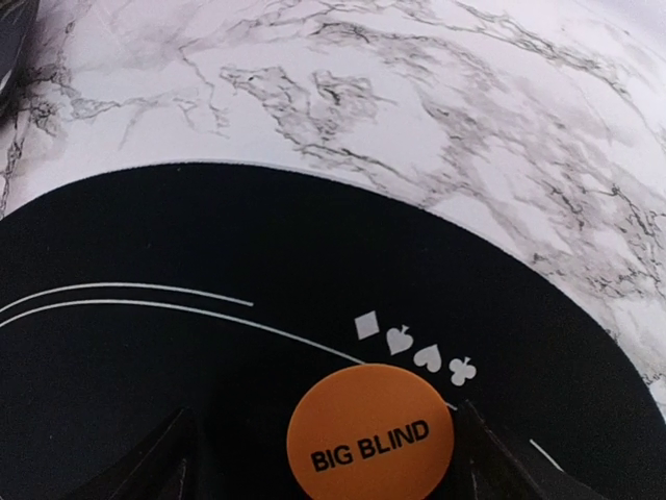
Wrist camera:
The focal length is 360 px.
Find the distance between the spot at (109, 143) and the camera. Report lengths in centimeters.
roughly 13.4 centimetres
Work out how far the orange button at (372, 432) is from the camera's viewpoint. Report lengths in centimeters.
roughly 9.3 centimetres
distance camera the spot at (302, 30)
Report lengths in centimeters.
roughly 14.4 centimetres
How far away does the spot at (122, 259) sit from the point where this was shot in centimeters?
roughly 11.6 centimetres
how far away is the spot at (340, 48) from the camera in this shot
Report lengths in centimeters.
roughly 13.9 centimetres
The spot at (332, 34) — depth in centimeters?
roughly 14.2 centimetres
Depth of the spot at (213, 382) from the viewer in centimeters?
roughly 10.3 centimetres
